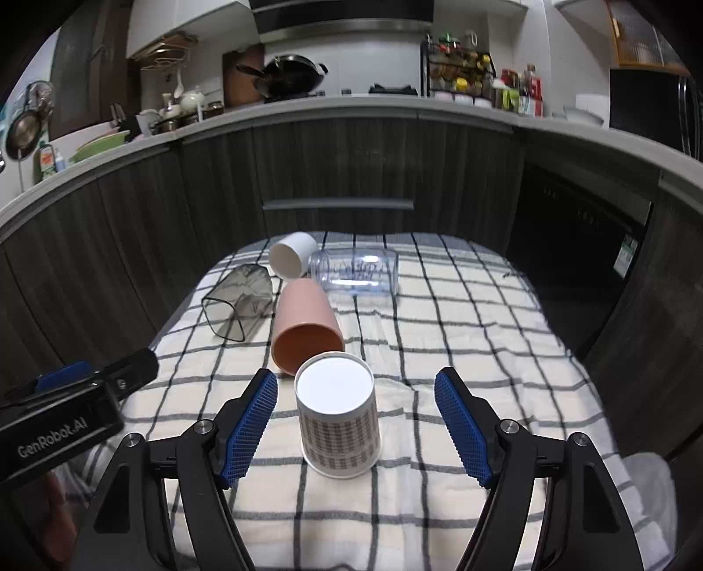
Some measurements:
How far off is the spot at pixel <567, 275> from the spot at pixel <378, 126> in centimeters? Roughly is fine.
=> The distance from the spot at pixel <378, 126> to the spot at pixel <567, 275> is 75cm.
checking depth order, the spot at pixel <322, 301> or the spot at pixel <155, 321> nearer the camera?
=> Of the spot at pixel <322, 301> and the spot at pixel <155, 321>, the camera is closer to the spot at pixel <322, 301>.
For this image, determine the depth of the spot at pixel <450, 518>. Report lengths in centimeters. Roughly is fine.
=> The camera is separated from the spot at pixel <450, 518> by 15cm.
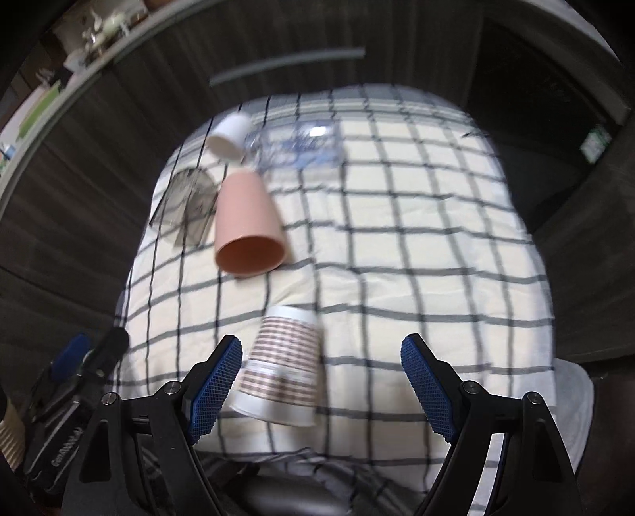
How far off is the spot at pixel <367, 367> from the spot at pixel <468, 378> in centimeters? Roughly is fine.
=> The distance from the spot at pixel <468, 378> to the spot at pixel <367, 367> is 11cm.
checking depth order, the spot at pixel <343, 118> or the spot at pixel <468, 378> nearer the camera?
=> Of the spot at pixel <343, 118> and the spot at pixel <468, 378>, the camera is closer to the spot at pixel <468, 378>.
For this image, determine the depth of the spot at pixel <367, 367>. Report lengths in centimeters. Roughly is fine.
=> The camera is separated from the spot at pixel <367, 367> by 22cm.
